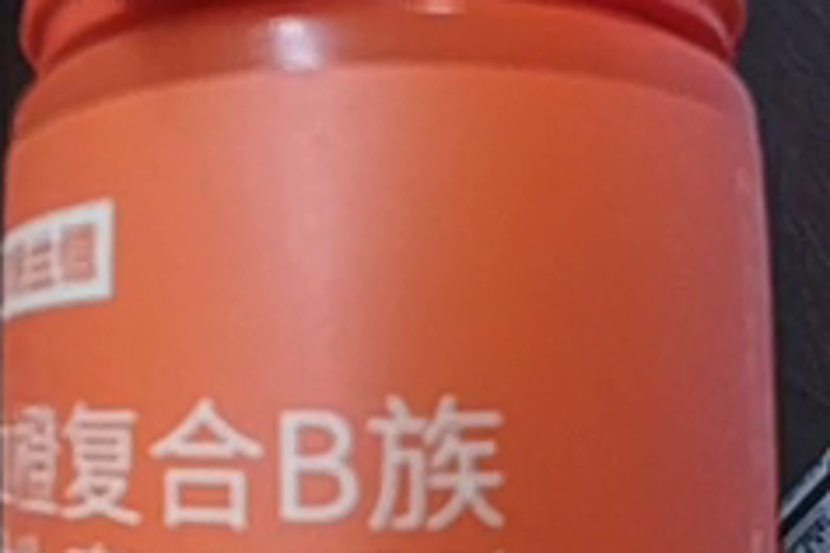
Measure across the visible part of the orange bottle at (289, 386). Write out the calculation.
Real size ≈ 4.5 cm
Endpoints: (5, 386), (768, 386)
Size in pixels = 768 − 5 = 763 px
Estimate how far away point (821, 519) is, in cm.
36.6
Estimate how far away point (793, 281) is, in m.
0.558
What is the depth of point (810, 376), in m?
0.515
